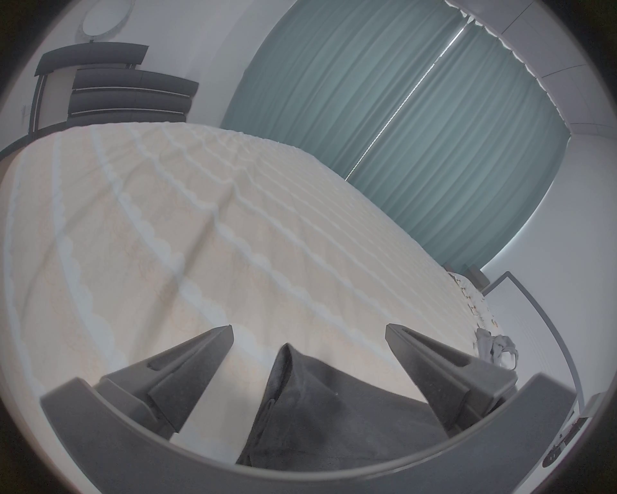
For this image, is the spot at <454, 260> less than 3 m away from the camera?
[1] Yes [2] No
[1]
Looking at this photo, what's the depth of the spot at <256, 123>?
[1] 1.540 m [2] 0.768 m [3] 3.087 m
[1]
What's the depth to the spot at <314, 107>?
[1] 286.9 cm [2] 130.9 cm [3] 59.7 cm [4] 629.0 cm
[2]
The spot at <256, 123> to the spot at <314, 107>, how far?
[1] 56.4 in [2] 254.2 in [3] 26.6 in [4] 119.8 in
[3]
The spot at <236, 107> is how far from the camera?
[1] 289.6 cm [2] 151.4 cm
[2]
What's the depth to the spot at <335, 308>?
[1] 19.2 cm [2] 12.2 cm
[1]
